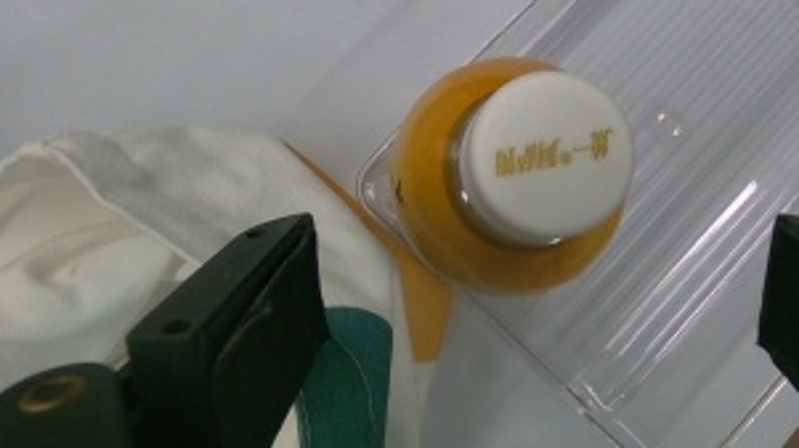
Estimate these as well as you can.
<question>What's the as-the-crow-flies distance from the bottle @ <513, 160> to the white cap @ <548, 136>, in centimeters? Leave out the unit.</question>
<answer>0.7</answer>
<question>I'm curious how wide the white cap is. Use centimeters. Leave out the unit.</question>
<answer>3.0</answer>
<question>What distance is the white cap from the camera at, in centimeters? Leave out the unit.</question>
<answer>9.8</answer>
